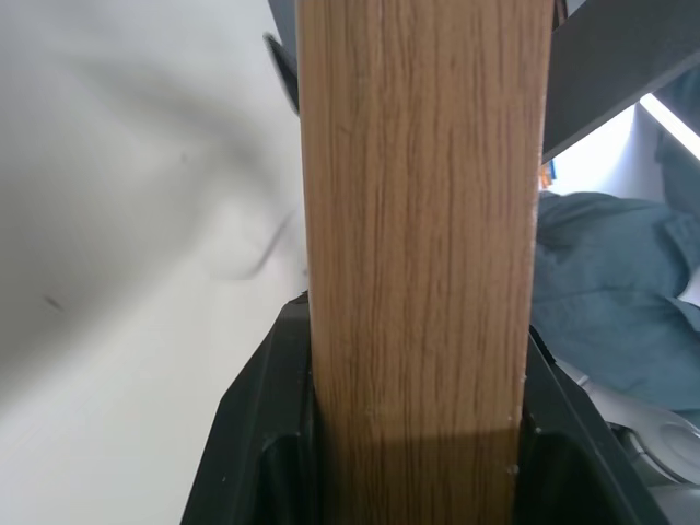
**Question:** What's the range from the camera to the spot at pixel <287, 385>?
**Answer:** 65 mm

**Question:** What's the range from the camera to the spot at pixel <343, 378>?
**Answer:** 61 mm

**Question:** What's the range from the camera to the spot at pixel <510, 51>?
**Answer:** 56 mm

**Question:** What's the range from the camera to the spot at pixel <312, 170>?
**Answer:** 62 mm

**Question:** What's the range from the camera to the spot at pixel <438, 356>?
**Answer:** 60 mm

